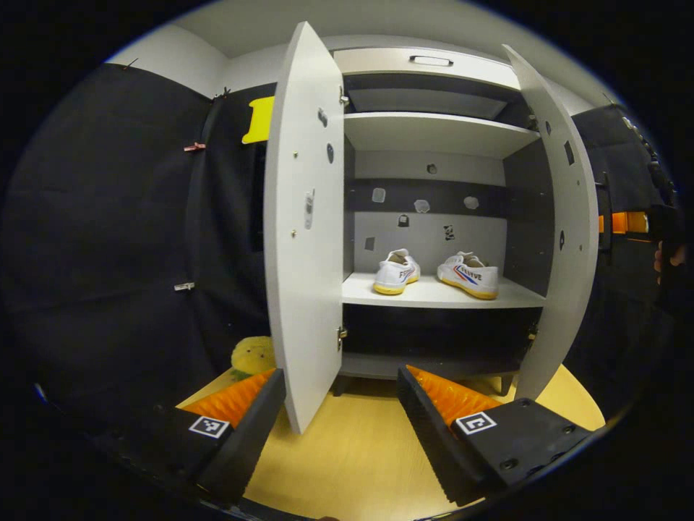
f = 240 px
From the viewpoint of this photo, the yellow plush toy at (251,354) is 55 centimeters away.
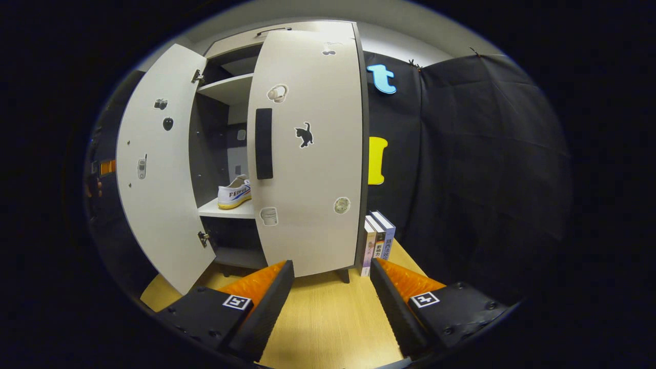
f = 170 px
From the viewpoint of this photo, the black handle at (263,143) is 27 centimeters away.
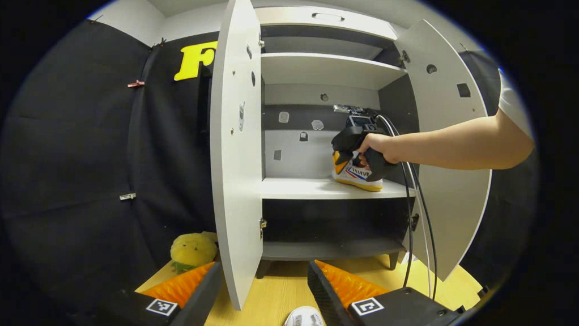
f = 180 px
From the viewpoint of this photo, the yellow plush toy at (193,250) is 46 centimeters away.
